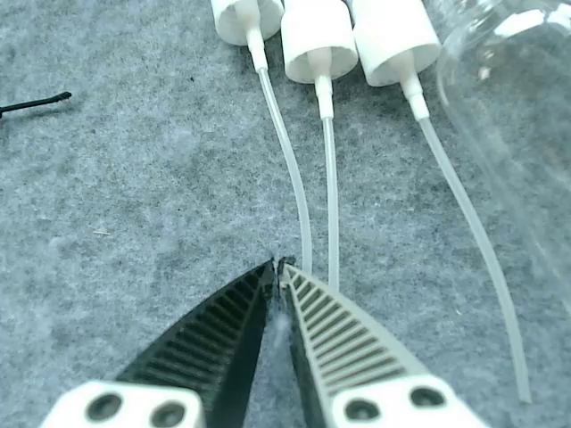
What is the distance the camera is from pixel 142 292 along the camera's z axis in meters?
0.146

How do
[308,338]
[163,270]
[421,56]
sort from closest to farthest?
[308,338], [421,56], [163,270]

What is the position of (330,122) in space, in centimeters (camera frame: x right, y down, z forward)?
(1.5, -3.0, 13.4)

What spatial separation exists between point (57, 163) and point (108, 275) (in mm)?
48

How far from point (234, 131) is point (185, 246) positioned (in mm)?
45

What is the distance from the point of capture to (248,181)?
0.141 m

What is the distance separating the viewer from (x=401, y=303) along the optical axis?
0.426ft

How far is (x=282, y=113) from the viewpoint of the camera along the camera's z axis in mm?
140

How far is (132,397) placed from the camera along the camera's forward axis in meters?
0.073

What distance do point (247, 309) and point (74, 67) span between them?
0.392ft

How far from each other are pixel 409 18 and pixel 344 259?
7.5 cm

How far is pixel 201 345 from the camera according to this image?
94mm

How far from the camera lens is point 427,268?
12.9 centimetres

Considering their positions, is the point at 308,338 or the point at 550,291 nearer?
the point at 308,338

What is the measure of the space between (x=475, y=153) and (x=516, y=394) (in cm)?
7.5

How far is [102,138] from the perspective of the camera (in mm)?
153

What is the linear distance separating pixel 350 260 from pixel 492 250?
0.144 ft

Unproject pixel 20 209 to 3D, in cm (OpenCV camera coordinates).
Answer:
(-10.3, -0.2, 15.7)

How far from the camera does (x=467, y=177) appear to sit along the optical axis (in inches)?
5.04

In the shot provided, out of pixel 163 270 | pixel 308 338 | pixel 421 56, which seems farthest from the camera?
pixel 163 270

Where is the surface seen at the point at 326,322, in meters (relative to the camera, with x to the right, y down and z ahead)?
(0.010, 0.027, 0.099)

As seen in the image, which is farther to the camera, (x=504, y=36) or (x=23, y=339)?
(x=23, y=339)

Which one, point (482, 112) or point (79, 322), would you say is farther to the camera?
point (79, 322)
